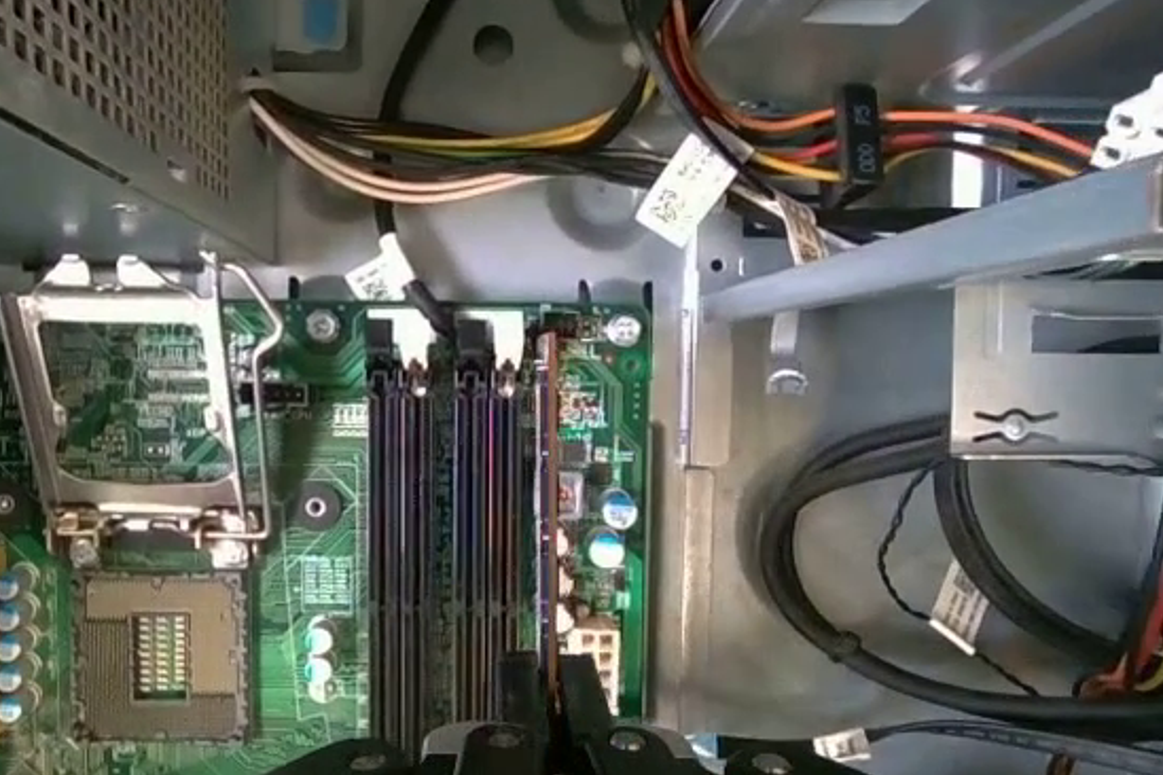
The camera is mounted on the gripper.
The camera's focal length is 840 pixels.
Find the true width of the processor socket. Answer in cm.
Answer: about 4.0 centimetres
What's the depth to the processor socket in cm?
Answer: about 20.2 centimetres
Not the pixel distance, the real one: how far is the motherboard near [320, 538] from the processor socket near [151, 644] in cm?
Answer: about 4.8 centimetres
